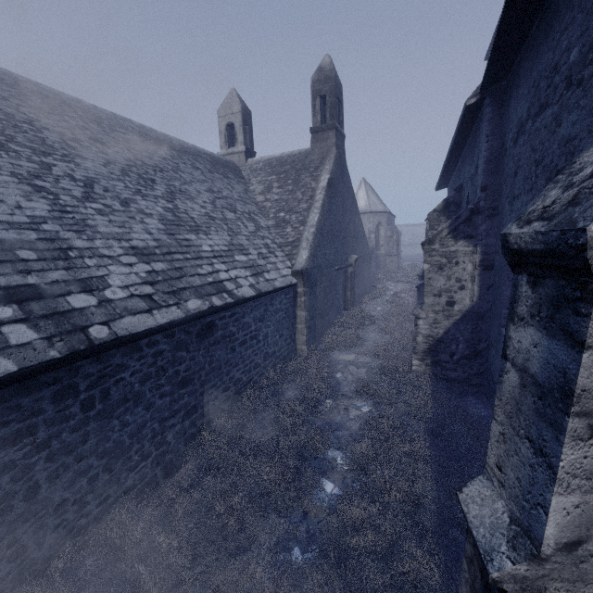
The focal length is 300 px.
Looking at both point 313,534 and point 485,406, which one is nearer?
point 313,534

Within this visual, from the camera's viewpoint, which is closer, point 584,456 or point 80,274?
point 584,456

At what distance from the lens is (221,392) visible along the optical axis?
22.0 ft

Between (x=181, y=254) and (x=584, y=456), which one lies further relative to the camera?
(x=181, y=254)

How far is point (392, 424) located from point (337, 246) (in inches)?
395

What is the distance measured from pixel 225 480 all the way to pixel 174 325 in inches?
107

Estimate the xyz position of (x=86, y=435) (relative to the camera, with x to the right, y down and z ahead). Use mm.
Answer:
(-2837, 1872, 4008)

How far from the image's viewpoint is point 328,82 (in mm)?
14195

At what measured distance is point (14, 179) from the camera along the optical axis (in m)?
5.21

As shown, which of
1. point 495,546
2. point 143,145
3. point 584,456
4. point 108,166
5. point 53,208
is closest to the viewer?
point 584,456

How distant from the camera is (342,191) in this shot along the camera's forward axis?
15.5 m

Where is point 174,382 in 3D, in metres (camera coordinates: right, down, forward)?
(-2.22, 1.56, 5.41)

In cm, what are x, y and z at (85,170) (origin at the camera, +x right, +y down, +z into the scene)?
(-489, -293, 688)

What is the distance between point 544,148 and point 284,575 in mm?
6394

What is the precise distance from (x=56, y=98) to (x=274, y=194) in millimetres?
8136

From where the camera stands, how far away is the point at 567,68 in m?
3.57

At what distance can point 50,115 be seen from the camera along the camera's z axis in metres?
7.98

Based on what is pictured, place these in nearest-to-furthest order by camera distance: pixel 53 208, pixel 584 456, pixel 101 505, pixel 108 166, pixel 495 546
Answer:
pixel 584 456
pixel 495 546
pixel 101 505
pixel 53 208
pixel 108 166

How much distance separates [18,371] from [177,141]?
1321 cm

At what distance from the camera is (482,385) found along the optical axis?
7.68 metres

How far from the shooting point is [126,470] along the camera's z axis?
4.56 m

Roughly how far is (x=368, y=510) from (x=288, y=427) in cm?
221

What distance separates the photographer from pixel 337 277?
14.8 m
